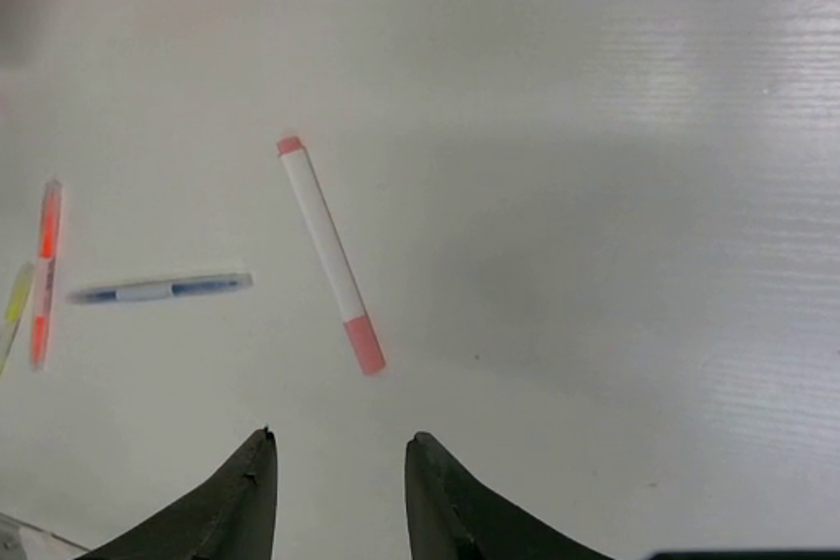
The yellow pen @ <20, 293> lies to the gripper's left.
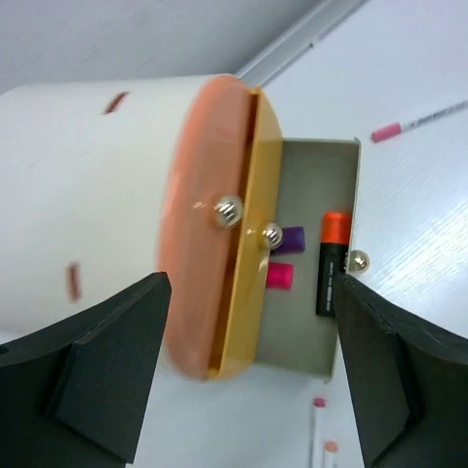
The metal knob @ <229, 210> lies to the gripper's left.
